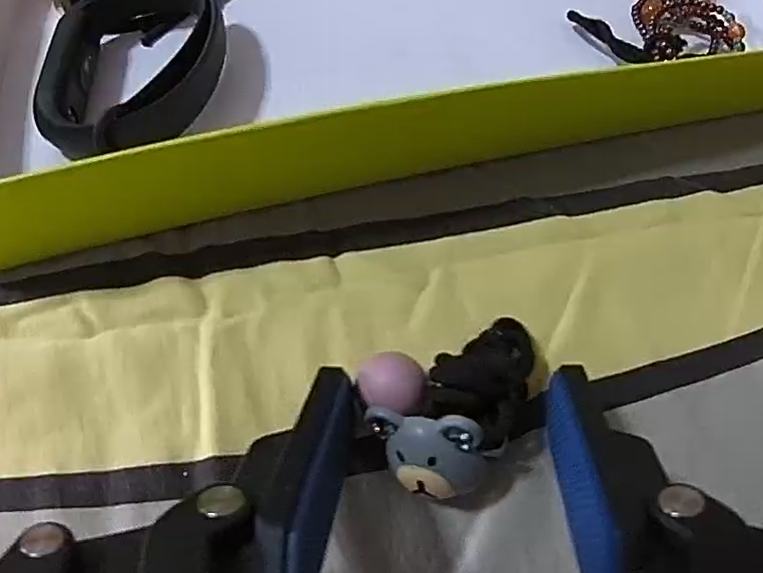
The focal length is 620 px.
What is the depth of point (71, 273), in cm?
13.0
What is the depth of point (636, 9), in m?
0.21
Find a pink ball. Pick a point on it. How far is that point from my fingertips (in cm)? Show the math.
Where the fingertips would meet: at (446, 385), depth ≈ 13.1 cm
Pink ball: at (393, 378), depth ≈ 11.8 cm
Forward = object depth - fingertip depth = 11.8 - 13.1 = -1.3 cm
Right of the fingertips ≈ -1.0 cm
Down from the fingertips ≈ -0.5 cm
Distance = √(forward² + right² + down²) = √((-1.3)² + (-1.0)² + (-0.5)²) = 1.7 cm
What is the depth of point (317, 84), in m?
0.17
